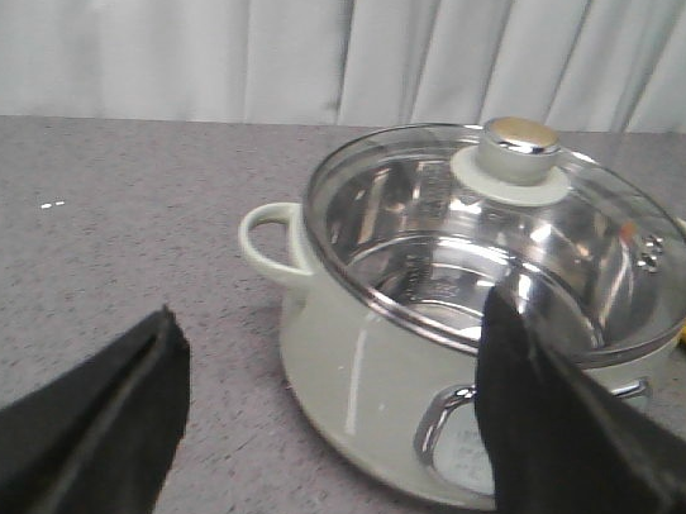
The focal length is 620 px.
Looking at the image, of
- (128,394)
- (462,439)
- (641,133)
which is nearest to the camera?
(128,394)

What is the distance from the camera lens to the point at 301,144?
71.2 centimetres

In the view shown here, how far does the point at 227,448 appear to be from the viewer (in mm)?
390

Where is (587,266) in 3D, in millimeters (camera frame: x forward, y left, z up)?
(430, -169, -6)

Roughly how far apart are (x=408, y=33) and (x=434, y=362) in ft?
1.660

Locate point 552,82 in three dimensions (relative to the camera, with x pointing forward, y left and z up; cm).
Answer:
(78.4, -26.8, 22.3)

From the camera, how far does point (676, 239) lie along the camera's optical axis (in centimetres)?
37.9

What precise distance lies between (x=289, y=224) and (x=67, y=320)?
0.192 meters

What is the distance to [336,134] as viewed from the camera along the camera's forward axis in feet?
2.435

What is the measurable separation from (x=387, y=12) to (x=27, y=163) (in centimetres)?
40.7

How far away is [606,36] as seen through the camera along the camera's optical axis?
75.6cm

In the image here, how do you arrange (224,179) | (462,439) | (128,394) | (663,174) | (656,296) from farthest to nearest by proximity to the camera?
(663,174) > (224,179) > (656,296) > (462,439) > (128,394)

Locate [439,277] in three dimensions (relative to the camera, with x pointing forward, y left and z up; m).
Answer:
(0.482, -0.075, -0.016)

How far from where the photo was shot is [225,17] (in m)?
0.653

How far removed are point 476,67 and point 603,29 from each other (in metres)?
0.159

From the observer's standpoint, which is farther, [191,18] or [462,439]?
[191,18]

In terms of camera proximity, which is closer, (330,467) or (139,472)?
(139,472)

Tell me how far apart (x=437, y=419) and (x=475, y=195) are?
0.123m

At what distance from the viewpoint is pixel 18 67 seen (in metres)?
0.649

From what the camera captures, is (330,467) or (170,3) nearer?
(330,467)

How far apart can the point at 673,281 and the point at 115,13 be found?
573 millimetres

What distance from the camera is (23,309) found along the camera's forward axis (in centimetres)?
46.1

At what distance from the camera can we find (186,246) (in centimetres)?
54.0
